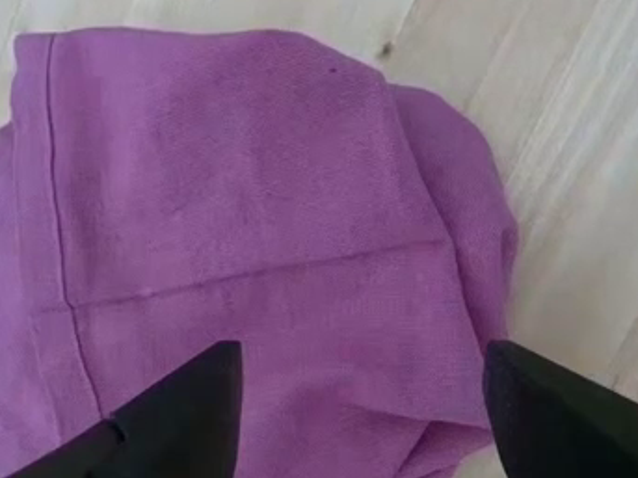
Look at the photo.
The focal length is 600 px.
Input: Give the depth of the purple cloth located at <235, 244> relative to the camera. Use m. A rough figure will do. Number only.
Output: 0.17
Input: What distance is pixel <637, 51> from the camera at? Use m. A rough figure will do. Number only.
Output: 0.16
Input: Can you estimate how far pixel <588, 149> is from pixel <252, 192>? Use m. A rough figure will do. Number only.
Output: 0.09
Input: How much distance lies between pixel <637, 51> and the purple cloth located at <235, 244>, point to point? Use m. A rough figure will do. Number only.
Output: 0.12
